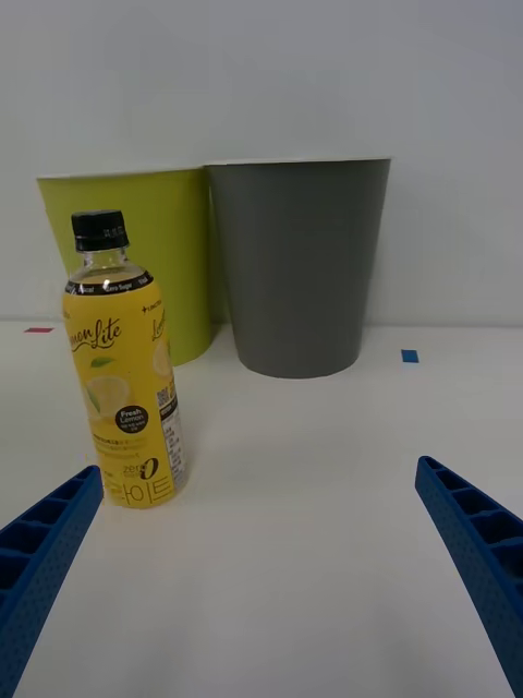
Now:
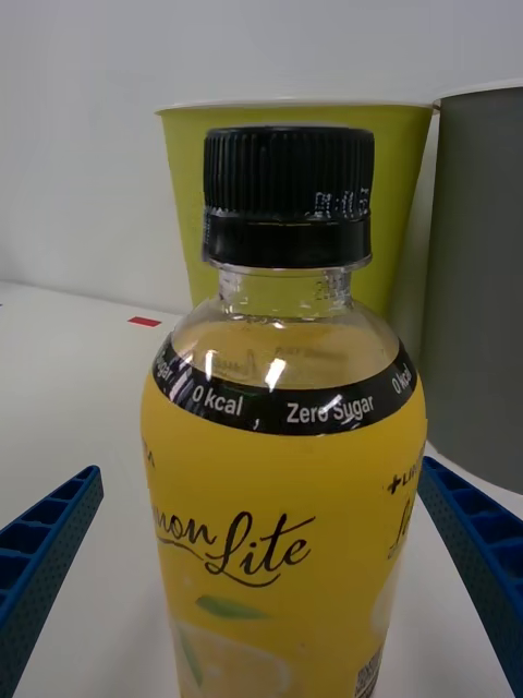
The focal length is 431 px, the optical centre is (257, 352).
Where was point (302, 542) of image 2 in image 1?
[117, 327]
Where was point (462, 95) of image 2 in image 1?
[210, 164]
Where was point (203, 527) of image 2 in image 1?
[88, 330]
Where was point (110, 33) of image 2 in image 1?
out of view
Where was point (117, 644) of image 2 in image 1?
[62, 478]
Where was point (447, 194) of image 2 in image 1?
[218, 215]
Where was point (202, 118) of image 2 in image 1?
[65, 183]
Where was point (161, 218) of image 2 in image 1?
[41, 247]
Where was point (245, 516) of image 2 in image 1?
[99, 321]
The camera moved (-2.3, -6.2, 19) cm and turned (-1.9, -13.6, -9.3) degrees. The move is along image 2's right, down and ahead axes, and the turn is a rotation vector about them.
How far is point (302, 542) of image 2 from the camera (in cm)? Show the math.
Match in image 1: (117, 327)
Lens distortion: small
Without the rotation = (117, 327) rotated by (1.9, 13.6, 9.3) degrees = (230, 301)
Shift in y = 301 − 542 = -241 px
Pixels from centre = 301 − 352 = -51 px
Depth = (focal length × move down − pixels from centre × move ahead) ÷ shift = (431 × (-6.2) − (-51) × 19) ÷ (-241) = (-2672.2 − (-969)) ÷ (-241) = -1703.2 ÷ (-241) = 7.1 cm
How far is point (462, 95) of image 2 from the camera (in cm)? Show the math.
Match in image 1: (210, 164)
Lens distortion: small
Without the rotation = (210, 164) rotated by (1.9, 13.6, 9.3) degrees = (346, 148)
Shift in x = 346 − 462 = -116 px
Pixels from centre = 346 − 257 = 89 px
Depth = (focal length × move right − pixels from centre × move ahead) ÷ shift = (431 × (-2.3) − 89 × 19) ÷ (-116) = (-991.3 − 1691) ÷ (-116) = -2682.3 ÷ (-116) = 23.1 cm
